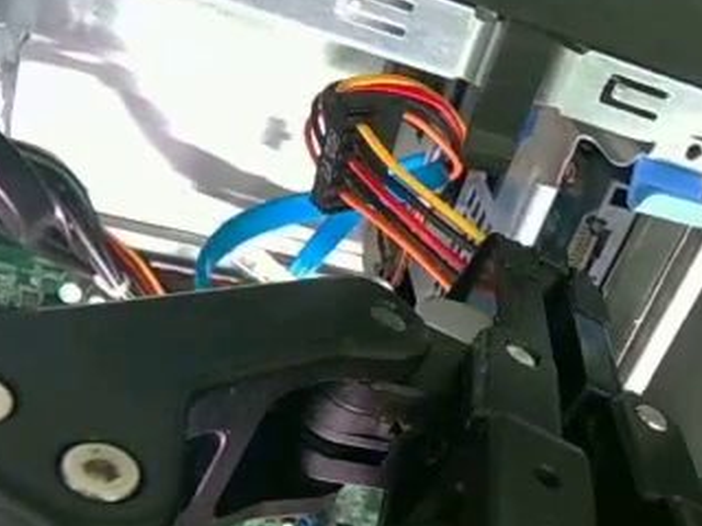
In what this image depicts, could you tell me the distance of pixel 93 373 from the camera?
82 mm

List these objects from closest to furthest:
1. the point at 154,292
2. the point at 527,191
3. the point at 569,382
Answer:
the point at 569,382, the point at 527,191, the point at 154,292

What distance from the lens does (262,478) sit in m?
0.10

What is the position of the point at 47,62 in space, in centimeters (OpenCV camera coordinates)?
(-9.9, -6.6, 31.2)

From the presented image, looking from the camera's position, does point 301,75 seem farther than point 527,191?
Yes

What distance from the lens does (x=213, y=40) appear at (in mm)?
312

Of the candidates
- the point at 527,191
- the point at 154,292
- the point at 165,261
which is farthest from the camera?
the point at 165,261

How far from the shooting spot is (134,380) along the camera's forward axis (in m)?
0.08

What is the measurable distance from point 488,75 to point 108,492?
10.0cm

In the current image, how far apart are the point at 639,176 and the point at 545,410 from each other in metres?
0.08

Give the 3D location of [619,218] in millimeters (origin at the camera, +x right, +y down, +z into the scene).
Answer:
(56, -10, 178)

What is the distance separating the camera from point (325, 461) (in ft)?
0.35

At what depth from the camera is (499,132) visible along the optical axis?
15.0 cm

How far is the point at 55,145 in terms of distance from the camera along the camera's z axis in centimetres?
32.7

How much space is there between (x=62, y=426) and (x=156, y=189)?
0.882 feet

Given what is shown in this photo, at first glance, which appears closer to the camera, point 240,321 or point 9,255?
point 240,321

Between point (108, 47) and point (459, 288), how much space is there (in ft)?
0.67

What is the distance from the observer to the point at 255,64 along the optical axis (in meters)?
0.32

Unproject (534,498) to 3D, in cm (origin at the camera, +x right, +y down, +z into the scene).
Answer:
(1.8, 2.3, 8.3)

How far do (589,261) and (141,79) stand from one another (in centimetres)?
19.0

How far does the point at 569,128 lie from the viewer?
0.18 m

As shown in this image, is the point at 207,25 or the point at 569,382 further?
the point at 207,25

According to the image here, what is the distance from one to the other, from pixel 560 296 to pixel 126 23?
0.693 ft
